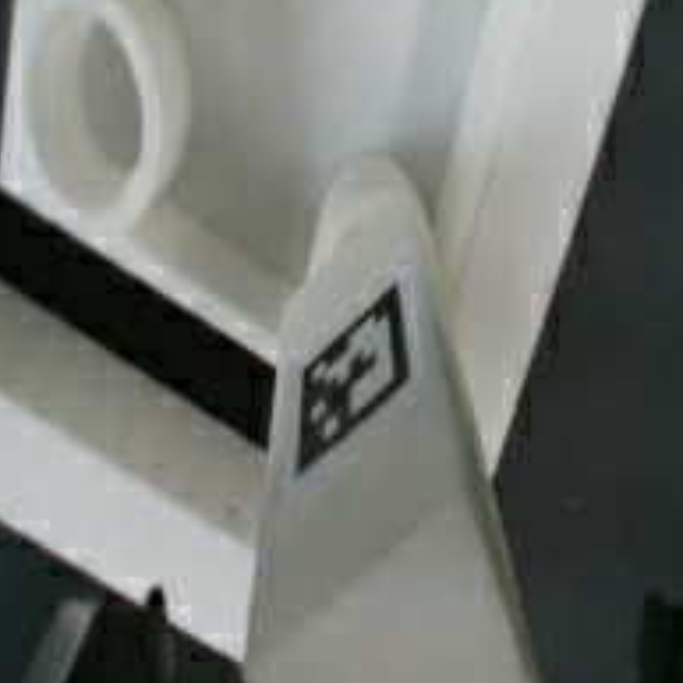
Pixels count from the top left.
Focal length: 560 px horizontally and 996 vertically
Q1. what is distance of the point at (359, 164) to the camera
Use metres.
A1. About 0.148 m

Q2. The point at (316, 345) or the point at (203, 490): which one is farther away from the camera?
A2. The point at (203, 490)

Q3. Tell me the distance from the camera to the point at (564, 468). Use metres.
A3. About 0.171 m

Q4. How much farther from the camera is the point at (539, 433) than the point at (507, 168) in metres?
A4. About 0.045 m

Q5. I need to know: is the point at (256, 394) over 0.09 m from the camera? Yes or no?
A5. Yes

